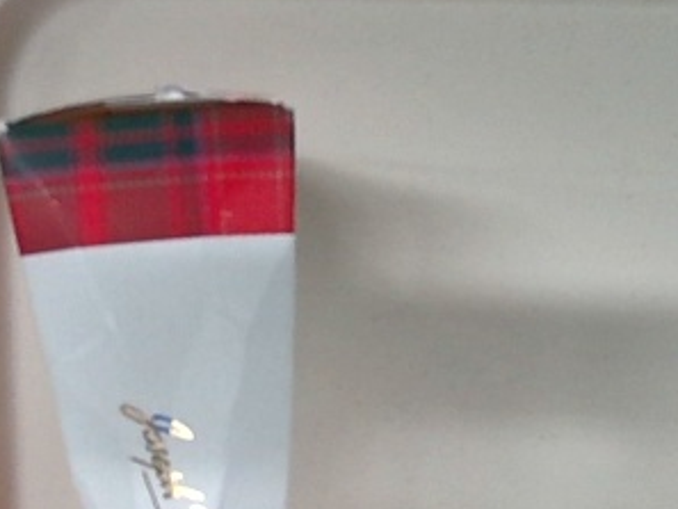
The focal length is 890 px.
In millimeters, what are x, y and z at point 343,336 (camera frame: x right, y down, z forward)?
(1, 21, 225)

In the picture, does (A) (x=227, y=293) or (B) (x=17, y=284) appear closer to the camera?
(A) (x=227, y=293)

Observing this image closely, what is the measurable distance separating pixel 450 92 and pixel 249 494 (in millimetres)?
128

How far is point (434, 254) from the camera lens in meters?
0.23

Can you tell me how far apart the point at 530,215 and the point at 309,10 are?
0.242 ft

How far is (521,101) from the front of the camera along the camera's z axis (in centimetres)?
23.0

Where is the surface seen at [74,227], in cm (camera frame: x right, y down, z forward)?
(-3.9, -0.4, 12.9)

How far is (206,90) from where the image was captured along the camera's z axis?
0.717 ft

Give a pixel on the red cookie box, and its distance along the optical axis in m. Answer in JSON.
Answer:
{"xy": [163, 400], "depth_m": 0.130}

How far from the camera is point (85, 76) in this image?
21.4 centimetres

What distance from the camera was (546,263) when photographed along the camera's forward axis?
0.23 m

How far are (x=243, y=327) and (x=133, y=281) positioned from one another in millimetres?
18

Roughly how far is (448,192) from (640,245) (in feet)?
0.17

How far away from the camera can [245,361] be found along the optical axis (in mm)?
132

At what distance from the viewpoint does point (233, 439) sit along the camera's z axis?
13.1cm

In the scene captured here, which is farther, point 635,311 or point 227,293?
point 635,311

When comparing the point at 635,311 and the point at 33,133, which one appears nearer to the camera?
the point at 33,133

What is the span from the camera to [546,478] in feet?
0.77
